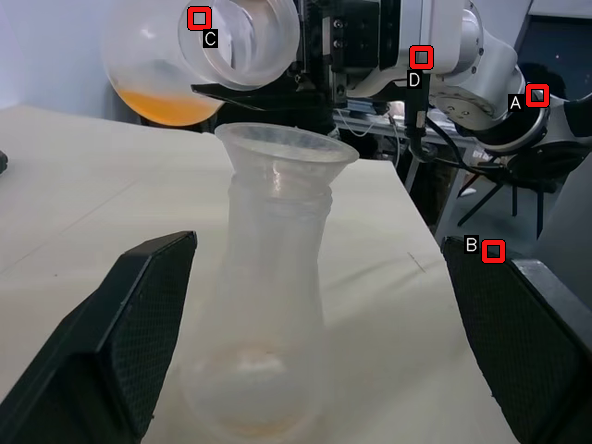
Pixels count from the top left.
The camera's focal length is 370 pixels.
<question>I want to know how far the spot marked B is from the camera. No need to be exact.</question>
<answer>8 cm</answer>
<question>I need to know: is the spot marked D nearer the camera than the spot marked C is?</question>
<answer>no</answer>
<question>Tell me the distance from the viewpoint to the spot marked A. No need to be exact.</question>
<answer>30 cm</answer>
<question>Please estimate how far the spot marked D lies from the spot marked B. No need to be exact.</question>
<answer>16 cm</answer>
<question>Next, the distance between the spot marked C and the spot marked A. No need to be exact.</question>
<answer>28 cm</answer>
